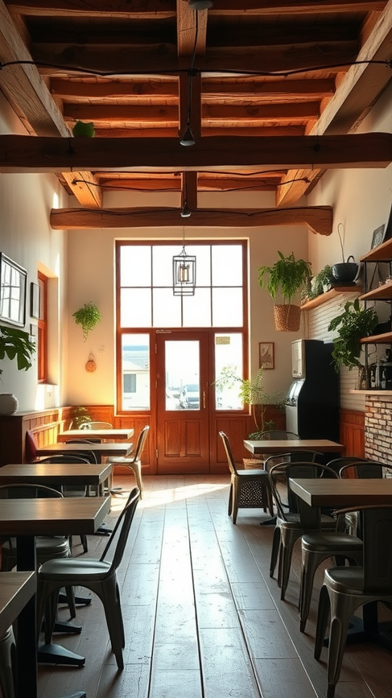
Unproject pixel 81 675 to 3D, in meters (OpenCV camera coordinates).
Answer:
(-0.54, 1.54, 3.25)

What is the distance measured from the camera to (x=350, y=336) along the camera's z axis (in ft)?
22.1

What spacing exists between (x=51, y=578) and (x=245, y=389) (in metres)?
7.39

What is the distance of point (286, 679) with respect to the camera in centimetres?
317

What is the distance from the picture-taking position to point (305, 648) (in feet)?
11.7

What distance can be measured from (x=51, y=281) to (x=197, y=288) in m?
2.34

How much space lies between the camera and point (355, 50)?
20.5 feet

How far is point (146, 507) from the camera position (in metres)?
7.75

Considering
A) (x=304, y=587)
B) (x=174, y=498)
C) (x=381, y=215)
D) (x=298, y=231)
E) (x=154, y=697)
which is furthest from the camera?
(x=298, y=231)

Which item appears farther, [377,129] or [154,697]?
[377,129]

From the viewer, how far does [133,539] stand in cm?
610

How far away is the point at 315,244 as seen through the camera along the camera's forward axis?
10298 mm

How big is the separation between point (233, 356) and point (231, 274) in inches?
50.4

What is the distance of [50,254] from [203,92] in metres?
3.15

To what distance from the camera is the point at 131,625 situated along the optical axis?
3.93 m

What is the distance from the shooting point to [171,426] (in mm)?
10576

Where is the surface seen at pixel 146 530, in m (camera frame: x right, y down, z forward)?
(-0.47, 1.71, 6.52)

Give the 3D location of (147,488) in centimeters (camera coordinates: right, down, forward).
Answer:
(-64, 185, 921)

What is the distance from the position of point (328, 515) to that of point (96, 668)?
2331mm

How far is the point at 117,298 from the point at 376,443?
5.32 m

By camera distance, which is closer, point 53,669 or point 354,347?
point 53,669

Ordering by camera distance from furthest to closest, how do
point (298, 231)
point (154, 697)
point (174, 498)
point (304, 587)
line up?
point (298, 231)
point (174, 498)
point (304, 587)
point (154, 697)
